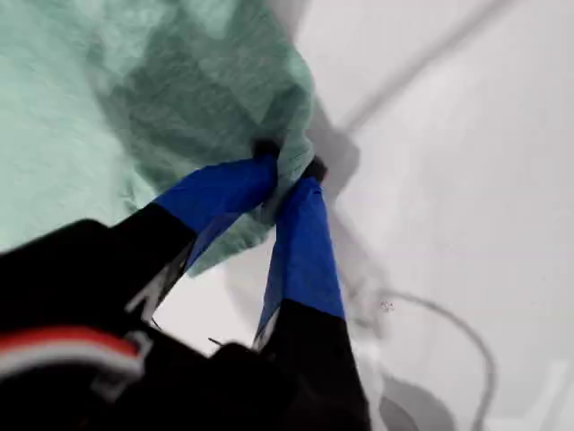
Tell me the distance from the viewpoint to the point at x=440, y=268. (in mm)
Approx. 178 mm.
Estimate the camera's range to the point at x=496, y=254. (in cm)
Approx. 16.8 cm.
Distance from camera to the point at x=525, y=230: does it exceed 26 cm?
No.
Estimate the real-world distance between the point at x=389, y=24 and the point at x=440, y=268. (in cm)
Approx. 9.5 cm.
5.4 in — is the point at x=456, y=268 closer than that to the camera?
No.
